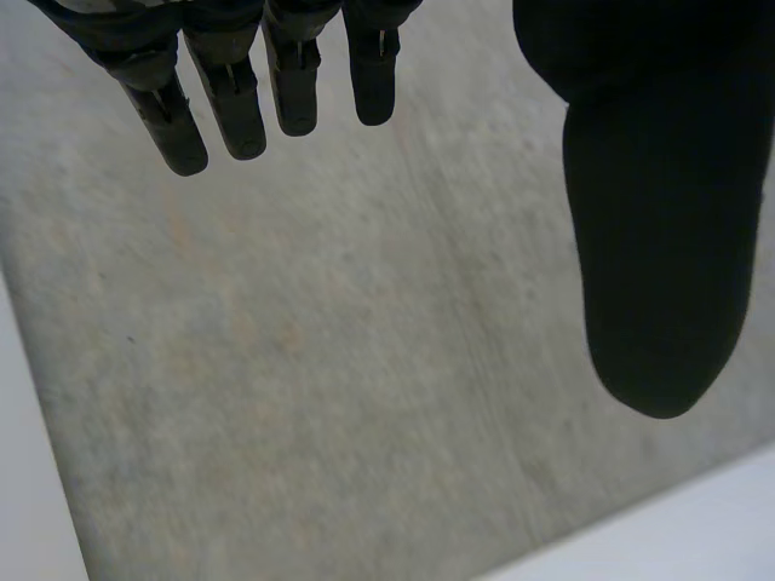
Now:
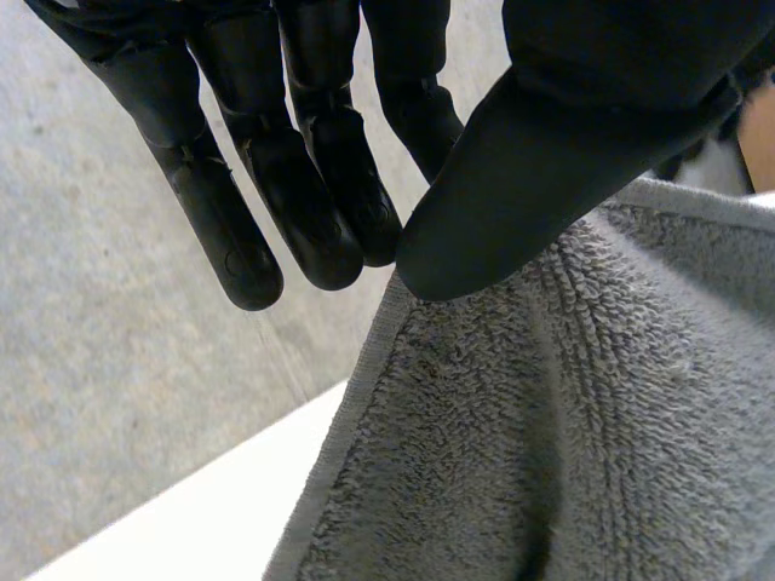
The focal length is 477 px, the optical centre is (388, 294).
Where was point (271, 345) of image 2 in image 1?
[516, 481]
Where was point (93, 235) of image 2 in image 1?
[376, 355]
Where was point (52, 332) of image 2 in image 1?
[332, 441]
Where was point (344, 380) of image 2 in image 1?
[583, 530]
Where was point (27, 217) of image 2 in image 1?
[328, 334]
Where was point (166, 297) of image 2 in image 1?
[428, 420]
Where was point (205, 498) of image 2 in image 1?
out of view
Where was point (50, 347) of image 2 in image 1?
[328, 455]
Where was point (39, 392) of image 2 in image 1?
[314, 496]
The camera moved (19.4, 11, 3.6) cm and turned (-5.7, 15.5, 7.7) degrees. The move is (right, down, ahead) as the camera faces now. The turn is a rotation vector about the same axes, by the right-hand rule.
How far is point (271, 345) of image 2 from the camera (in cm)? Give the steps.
Same point in image 1: (516, 481)
Lens distortion: small
Corrected for the turn = (516, 481) rotated by (5.7, -15.5, -7.7) degrees = (401, 413)
Shift in x = 401 - 271 = 130 px
Pixels from centre = 401 - 388 = 13 px
Depth = (focal length * move right - pixels from centre * move ahead) / shift = (477 * 19.4 - 13 * 3.6) / 130 = (9253.8 - 46.8) / 130 = 9207 / 130 = 70.8 cm
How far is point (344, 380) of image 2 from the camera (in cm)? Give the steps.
Same point in image 1: (583, 530)
Lens distortion: small
Corrected for the turn = (583, 530) rotated by (5.7, -15.5, -7.7) degrees = (463, 442)
Shift in x = 463 - 344 = 119 px
Pixels from centre = 463 - 388 = 75 px
Depth = (focal length * move right - pixels from centre * move ahead) / shift = (477 * 19.4 - 75 * 3.6) / 119 = (9253.8 - 270) / 119 = 8983.8 / 119 = 75.5 cm
